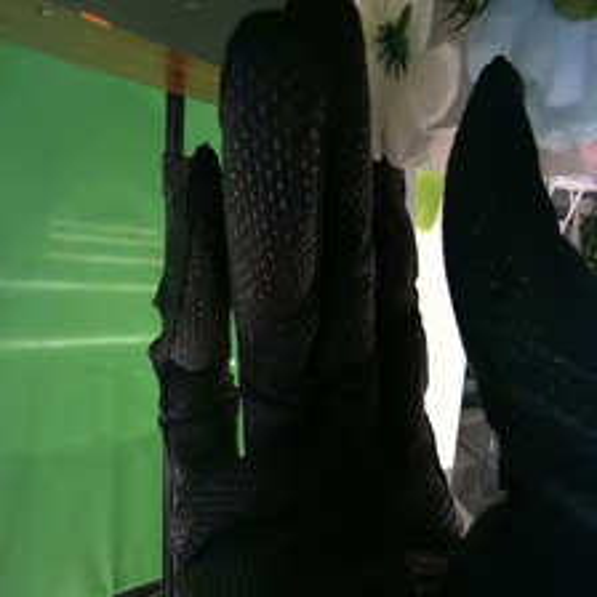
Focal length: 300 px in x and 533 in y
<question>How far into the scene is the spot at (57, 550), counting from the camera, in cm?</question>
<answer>~108.5 centimetres</answer>
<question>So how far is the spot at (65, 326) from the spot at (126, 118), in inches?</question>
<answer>~17.8 inches</answer>
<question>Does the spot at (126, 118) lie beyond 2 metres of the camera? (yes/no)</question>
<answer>no</answer>
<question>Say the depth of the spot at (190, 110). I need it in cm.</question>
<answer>~109.3 centimetres</answer>
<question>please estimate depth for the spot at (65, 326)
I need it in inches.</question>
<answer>~40.2 inches</answer>
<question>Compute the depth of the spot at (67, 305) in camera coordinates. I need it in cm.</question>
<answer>~101.7 centimetres</answer>
